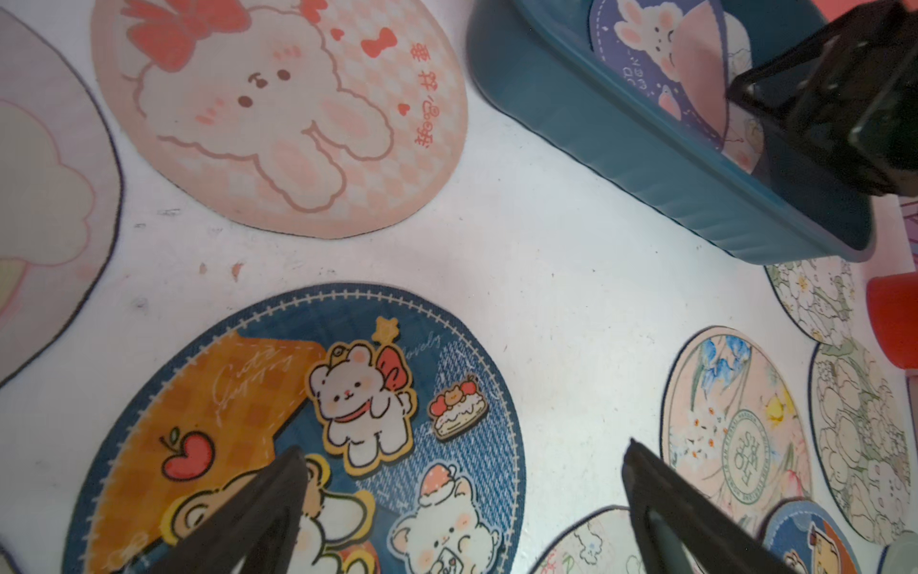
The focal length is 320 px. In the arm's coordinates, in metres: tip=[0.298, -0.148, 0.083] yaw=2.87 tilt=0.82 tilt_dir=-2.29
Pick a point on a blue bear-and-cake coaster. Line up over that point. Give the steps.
Blue bear-and-cake coaster: at (348, 397)
Spot straight below the gripper: (400, 427)
Error right in the picture ~ -0.025 m
Error up in the picture ~ 0.014 m
Picture right, in the arm's axes = (cos(yaw), sin(yaw)) = (cos(2.87), sin(2.87)) = (-0.963, 0.268)
Picture up, in the arm's axes = (-sin(yaw), cos(yaw)) = (-0.268, -0.963)
Move = error right * picture right + error up * picture up = -0.025 * (-0.963, 0.268) + 0.014 * (-0.268, -0.963) = (0.020, -0.020) m
Goal = tip + move = (0.298, -0.148) + (0.020, -0.020) = (0.318, -0.168) m
Length of the move = sqrt(0.020**2 + (-0.020)**2) = 0.028 m
Lined up before moving (within 0.02 m)? 0.028 >= 0.02, so no
